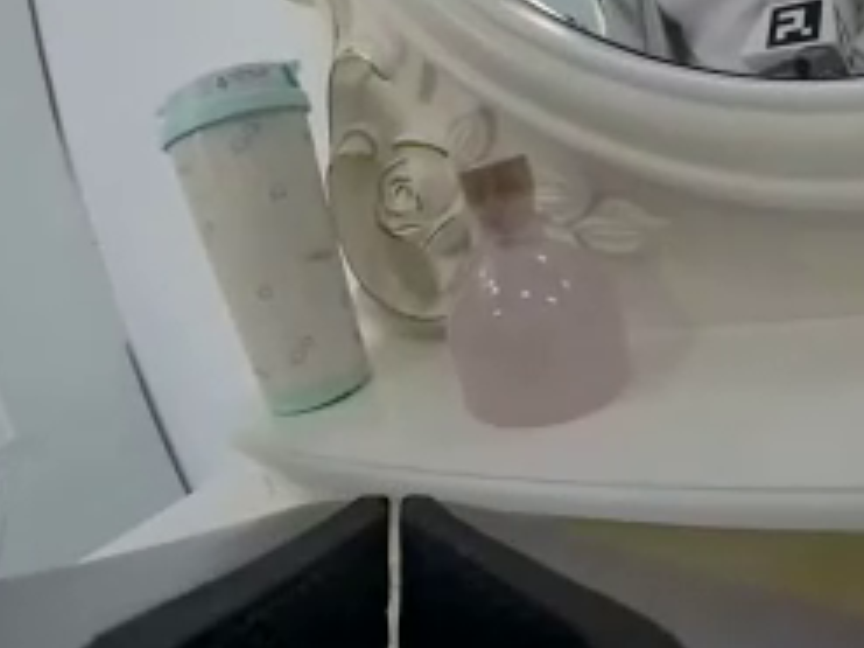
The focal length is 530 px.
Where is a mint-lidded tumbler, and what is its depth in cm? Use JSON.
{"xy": [250, 239], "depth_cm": 26.5}
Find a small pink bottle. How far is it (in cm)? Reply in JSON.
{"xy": [533, 320], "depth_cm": 20.1}
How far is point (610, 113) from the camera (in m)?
0.217
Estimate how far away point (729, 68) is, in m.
0.201
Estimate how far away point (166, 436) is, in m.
0.965
